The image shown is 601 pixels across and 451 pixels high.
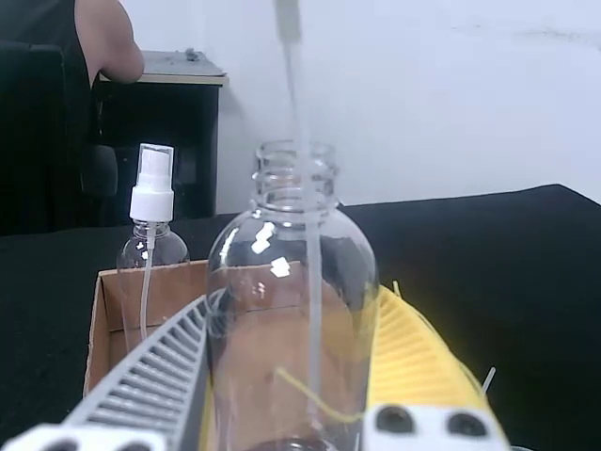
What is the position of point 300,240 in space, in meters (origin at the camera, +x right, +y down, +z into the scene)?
(0.000, 0.003, 0.099)

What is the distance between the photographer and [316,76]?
1.459 m

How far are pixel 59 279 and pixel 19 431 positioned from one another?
6.21 inches

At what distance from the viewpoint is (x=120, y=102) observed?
160.2 centimetres

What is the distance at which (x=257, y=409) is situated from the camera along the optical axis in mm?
104

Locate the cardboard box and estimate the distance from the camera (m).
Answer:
[103,312], 0.307 m

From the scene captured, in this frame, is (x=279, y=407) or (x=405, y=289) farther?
(x=405, y=289)

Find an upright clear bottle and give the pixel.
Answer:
(282, 283)

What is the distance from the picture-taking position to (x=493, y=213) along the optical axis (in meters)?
0.587

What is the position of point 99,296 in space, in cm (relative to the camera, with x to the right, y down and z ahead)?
(-13.9, 4.9, 29.3)

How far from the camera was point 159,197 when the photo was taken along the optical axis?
24.5 cm

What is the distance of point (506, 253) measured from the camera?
1.641 feet

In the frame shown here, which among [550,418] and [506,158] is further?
[506,158]

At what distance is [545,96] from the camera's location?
0.709m

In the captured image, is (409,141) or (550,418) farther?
(409,141)

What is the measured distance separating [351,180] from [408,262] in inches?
34.76

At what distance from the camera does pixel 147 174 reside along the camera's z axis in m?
0.242

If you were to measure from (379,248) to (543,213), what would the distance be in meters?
0.274

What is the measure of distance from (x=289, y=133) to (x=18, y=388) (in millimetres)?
1580
